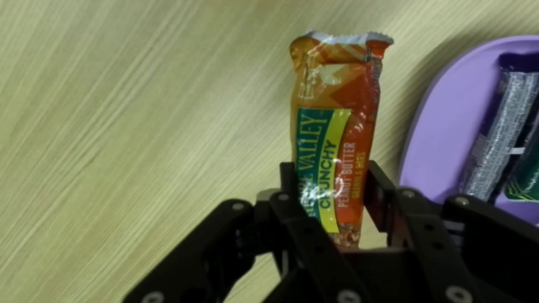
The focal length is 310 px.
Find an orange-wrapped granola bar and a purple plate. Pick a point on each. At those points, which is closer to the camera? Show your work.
Orange-wrapped granola bar: pixel (334, 137), depth: about 14.3 cm
Purple plate: pixel (451, 122), depth: about 28.6 cm
Comparison: 14.3 < 28.6
Closer: orange-wrapped granola bar
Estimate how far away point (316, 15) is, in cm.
24.6
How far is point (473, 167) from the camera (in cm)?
29.2
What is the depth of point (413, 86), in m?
0.272
